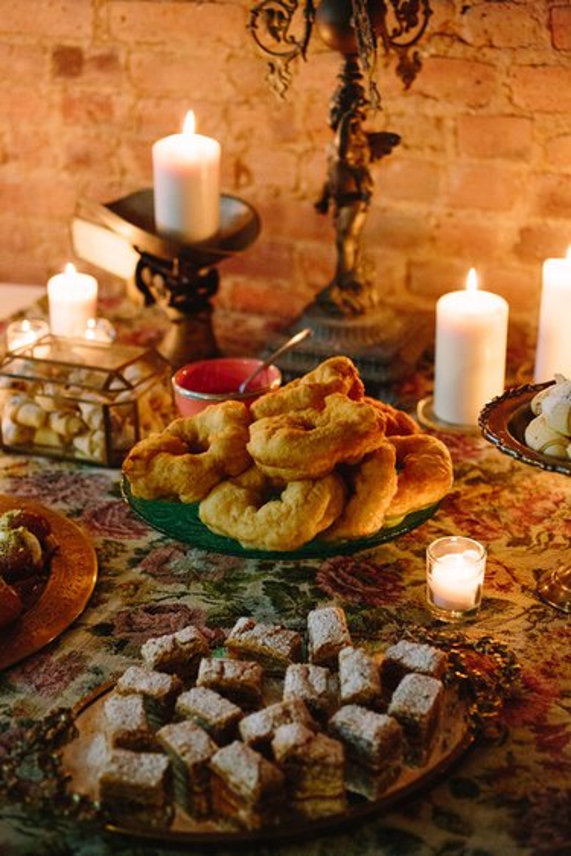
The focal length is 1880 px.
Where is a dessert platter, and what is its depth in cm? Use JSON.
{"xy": [274, 728], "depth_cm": 136.2}
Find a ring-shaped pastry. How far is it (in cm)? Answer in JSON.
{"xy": [271, 509], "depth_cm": 156.3}
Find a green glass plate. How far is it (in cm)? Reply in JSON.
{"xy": [212, 542], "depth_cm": 157.9}
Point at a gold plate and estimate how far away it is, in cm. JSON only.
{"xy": [285, 830], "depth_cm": 132.3}
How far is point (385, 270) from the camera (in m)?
2.256
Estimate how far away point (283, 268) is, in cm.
231.9
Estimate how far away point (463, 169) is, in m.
2.151
